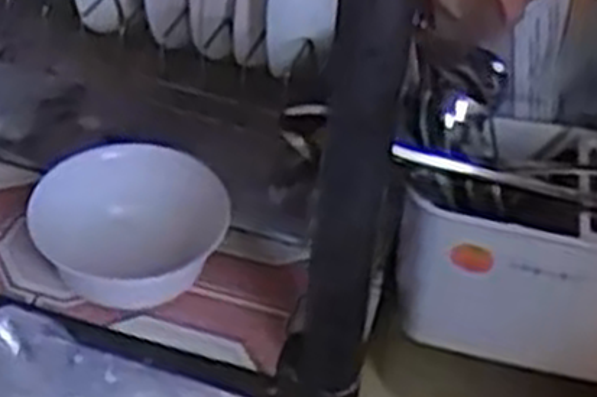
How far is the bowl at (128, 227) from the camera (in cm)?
64.4
